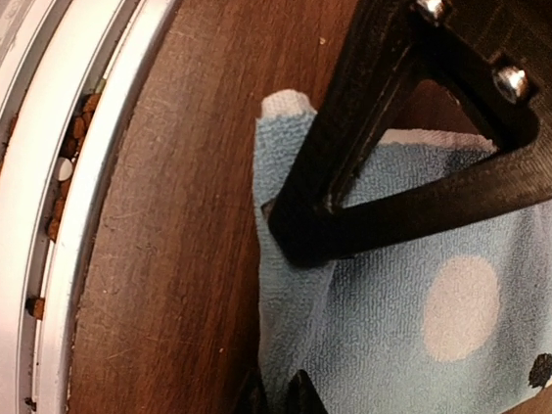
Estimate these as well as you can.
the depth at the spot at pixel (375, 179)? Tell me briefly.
Around 107 millimeters.

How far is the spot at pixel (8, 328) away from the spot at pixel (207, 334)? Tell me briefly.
approx 76 millimeters

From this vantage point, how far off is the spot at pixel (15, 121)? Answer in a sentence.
The spot at pixel (15, 121) sits about 91 millimeters away.

